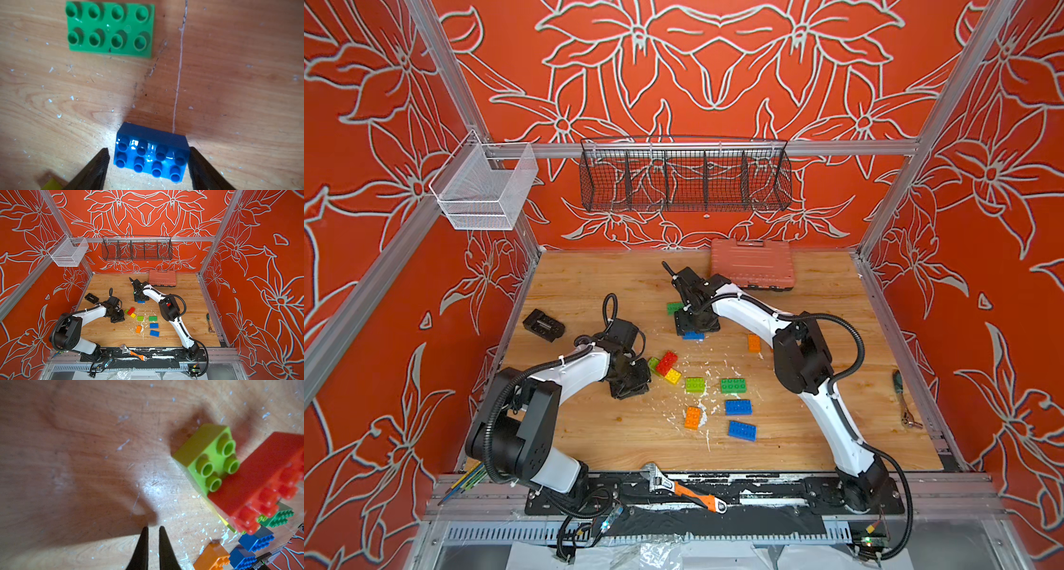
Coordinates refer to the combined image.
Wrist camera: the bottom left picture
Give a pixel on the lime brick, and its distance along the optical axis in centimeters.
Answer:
(209, 454), 6.2 centimeters

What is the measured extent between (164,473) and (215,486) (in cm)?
3.6

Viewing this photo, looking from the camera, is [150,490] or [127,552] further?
[127,552]

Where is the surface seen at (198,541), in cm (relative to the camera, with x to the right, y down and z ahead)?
(6.3, 9.0, 14.8)

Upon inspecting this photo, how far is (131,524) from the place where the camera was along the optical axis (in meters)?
0.09

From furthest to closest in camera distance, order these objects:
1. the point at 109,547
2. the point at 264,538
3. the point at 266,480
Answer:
the point at 264,538, the point at 109,547, the point at 266,480

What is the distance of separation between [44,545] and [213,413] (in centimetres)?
14.1

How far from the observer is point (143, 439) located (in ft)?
0.21

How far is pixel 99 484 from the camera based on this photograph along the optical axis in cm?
6.6

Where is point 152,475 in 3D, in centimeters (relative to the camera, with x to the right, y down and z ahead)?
(0.0, 0.2, 7.7)

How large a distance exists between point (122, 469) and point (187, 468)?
40mm

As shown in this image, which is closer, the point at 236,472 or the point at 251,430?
the point at 236,472

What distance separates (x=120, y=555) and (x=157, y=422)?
0.11 meters

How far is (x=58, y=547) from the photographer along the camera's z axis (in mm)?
74

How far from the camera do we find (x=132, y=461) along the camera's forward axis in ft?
0.22

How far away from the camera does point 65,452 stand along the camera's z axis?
0.05 metres

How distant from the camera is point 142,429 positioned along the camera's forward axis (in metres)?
0.06

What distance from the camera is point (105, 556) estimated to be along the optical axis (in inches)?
3.69
